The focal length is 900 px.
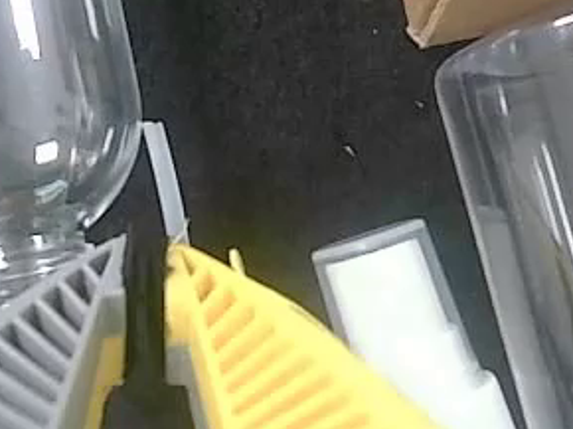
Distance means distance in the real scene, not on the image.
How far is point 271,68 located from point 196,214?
2.8 centimetres

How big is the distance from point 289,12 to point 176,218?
0.040 meters

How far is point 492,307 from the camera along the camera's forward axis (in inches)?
5.72

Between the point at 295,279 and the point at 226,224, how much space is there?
0.014m

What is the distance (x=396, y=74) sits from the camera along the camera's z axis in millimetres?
150

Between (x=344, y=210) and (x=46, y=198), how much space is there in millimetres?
48

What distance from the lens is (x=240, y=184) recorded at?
0.149 metres

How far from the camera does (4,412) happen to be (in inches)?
4.11

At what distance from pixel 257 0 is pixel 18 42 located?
4.1cm

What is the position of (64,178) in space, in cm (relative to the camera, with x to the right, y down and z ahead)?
(-3.5, -0.5, 13.9)

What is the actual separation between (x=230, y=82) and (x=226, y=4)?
0.045ft

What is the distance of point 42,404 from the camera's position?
107 millimetres

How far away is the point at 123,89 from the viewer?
0.148 metres

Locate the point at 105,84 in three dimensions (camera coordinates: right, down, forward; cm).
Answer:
(-3.0, -2.1, 14.5)

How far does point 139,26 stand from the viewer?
0.153 m

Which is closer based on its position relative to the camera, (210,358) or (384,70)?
(210,358)

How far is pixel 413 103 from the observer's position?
0.491ft

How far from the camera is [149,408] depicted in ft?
0.478

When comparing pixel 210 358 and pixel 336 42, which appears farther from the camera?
pixel 336 42

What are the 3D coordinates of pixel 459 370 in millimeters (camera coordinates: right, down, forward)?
(25, 23, 137)
